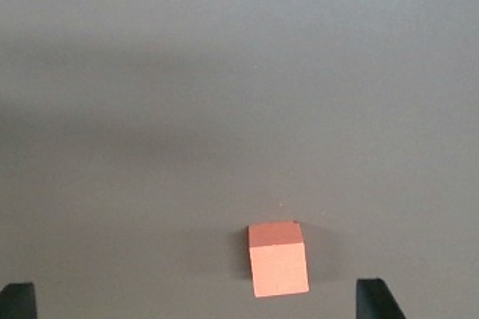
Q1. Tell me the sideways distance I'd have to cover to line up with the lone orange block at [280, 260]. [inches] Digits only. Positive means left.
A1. -2.6

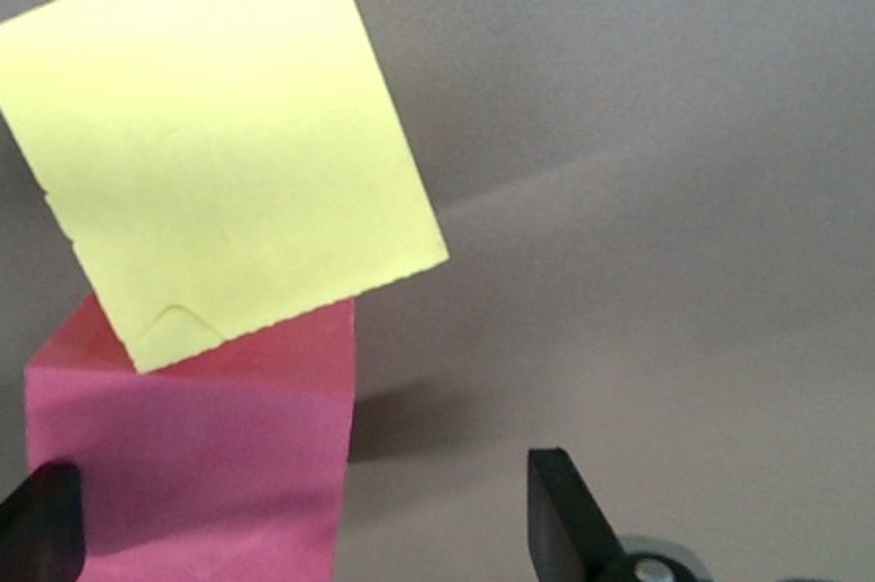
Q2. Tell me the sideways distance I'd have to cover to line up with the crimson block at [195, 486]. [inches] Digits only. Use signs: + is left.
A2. +0.8

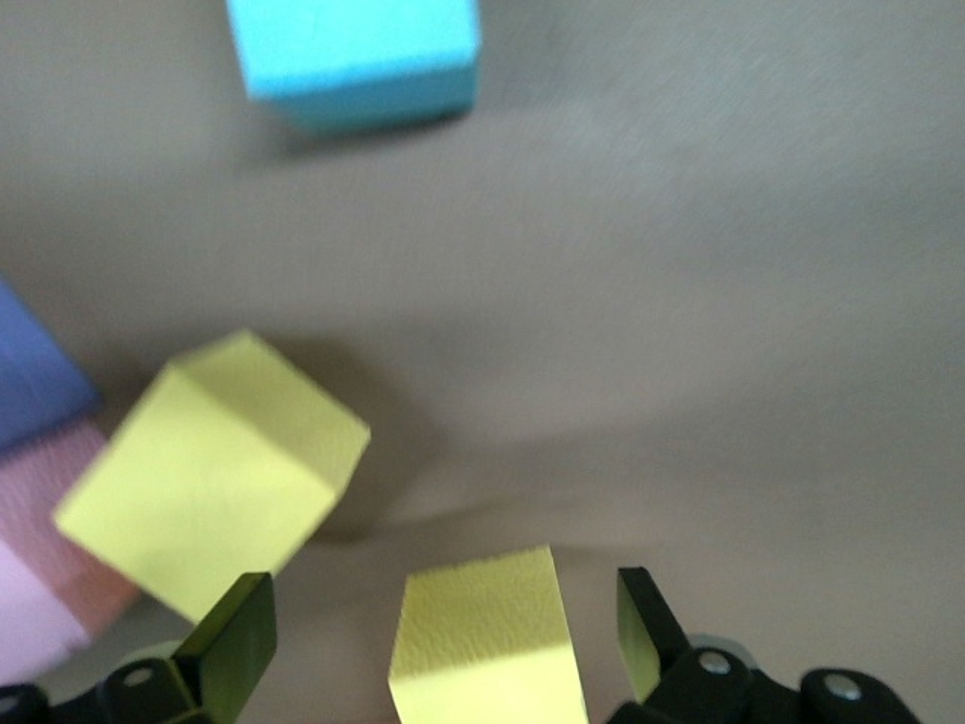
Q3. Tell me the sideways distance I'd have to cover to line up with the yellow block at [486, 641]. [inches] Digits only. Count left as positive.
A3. -0.4

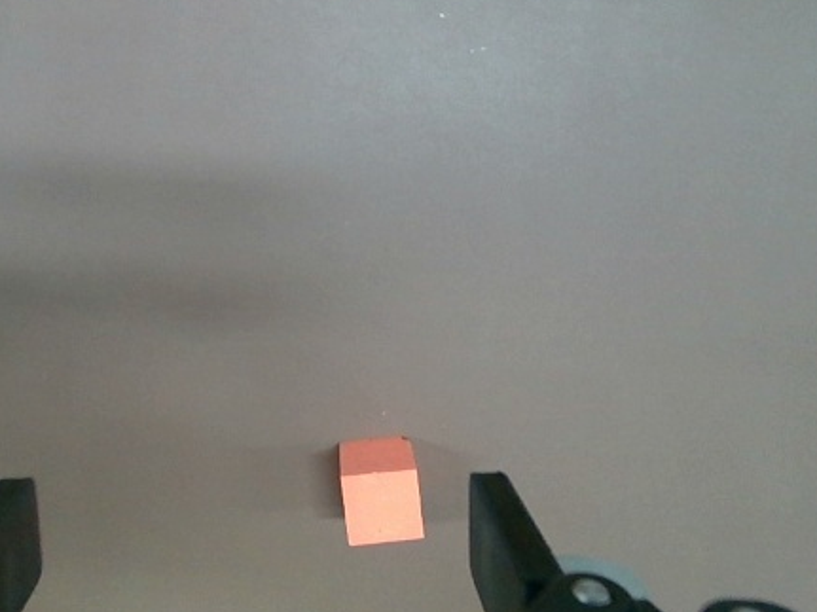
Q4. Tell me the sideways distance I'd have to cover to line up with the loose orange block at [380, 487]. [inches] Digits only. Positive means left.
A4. -2.9

